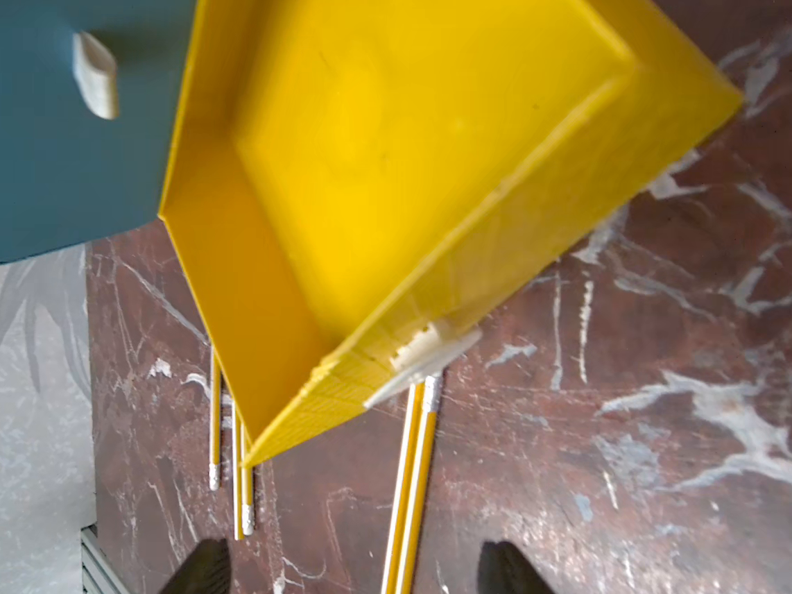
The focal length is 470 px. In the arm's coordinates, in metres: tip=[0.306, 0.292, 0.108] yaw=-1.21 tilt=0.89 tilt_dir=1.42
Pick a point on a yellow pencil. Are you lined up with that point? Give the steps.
Yellow pencil: at (388, 579)
Spot straight below the gripper: (566, 433)
Error right in the picture: about -0.077 m
Error up in the picture: about -0.085 m
Picture right, in the arm's axes = (cos(yaw), sin(yaw)) = (cos(-1.21), sin(-1.21)) = (0.353, -0.936)
Picture up, in the arm's axes = (-sin(yaw), cos(yaw)) = (0.936, 0.353)
Move = error right * picture right + error up * picture up = -0.077 * (0.353, -0.936) + (-0.085) * (0.936, 0.353) = (-0.107, 0.042) m
Target = tip + move = (0.306, 0.292) + (-0.107, 0.042) = (0.199, 0.334) m
Distance to move = sqrt((-0.107)^2 + 0.042^2) = 0.115 m
Lined up (within 0.02 m)? 0.115 >= 0.02, so no
